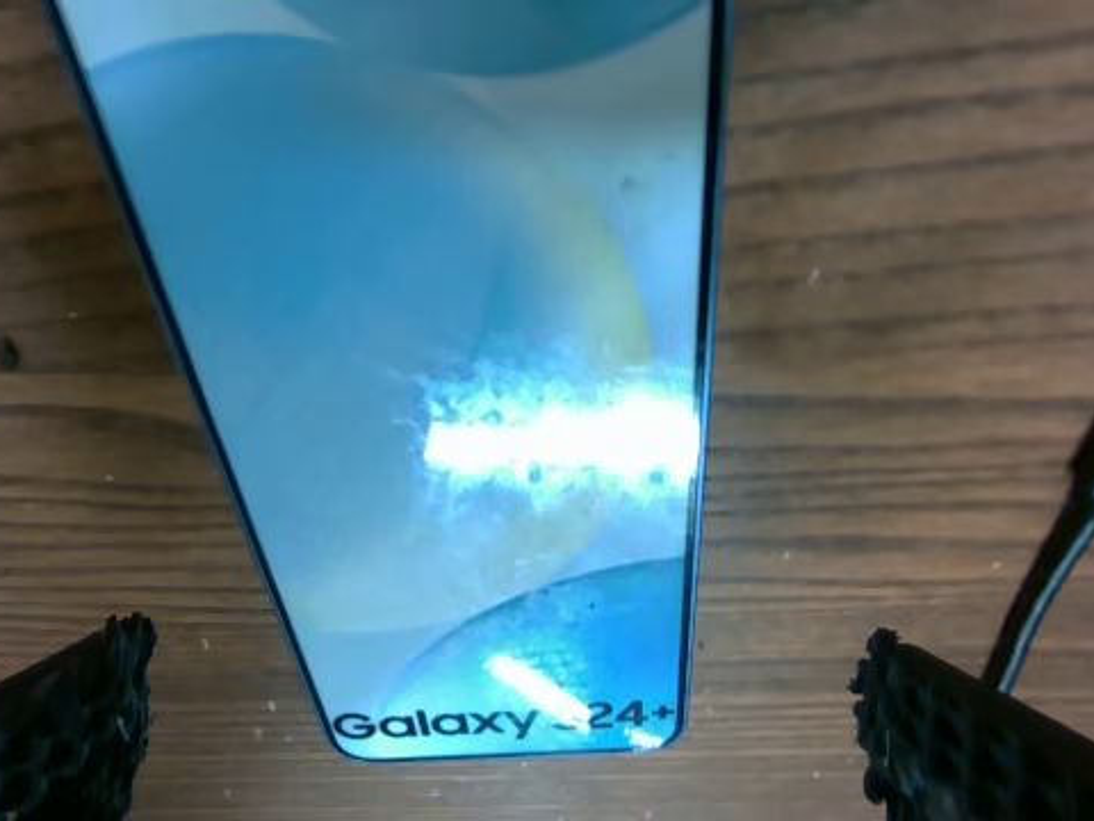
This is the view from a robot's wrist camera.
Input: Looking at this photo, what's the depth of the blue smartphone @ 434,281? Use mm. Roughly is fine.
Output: About 95 millimeters
